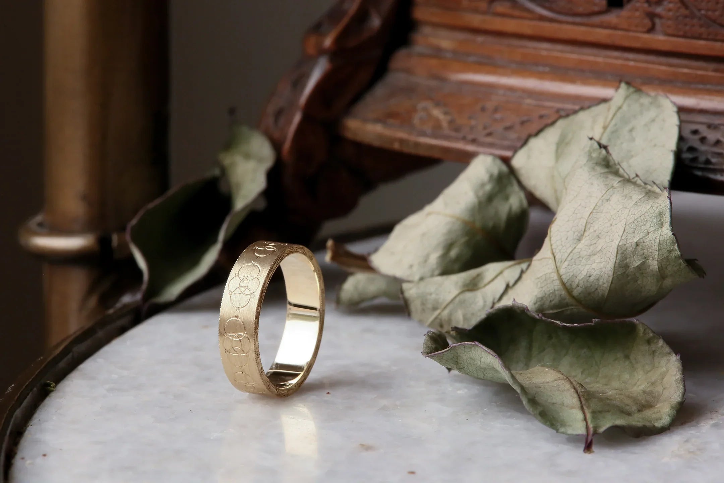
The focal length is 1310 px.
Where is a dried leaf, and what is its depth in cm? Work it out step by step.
Location: (590, 254)
Opposite edges: (423, 321), (670, 217)
Apparent size = √((670 - 423)² + (321 - 217)²) = 268 px
Real size ≈ 3.8 cm
Depth = focal length · real size / apparent size = 1310 · 3.8 / 268 = 18.6 cm
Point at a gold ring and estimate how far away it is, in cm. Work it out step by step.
Location: (250, 309)
Opposite edges: (262, 393), (281, 244)
Apparent size = √((281 - 262)² + (393 - 244)²) = 150 px
Real size ≈ 2.1 cm
Depth = focal length · real size / apparent size = 1310 · 2.1 / 150 = 18.3 cm
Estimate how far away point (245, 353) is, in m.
0.181
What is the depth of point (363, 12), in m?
0.236
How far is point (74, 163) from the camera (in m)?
0.243
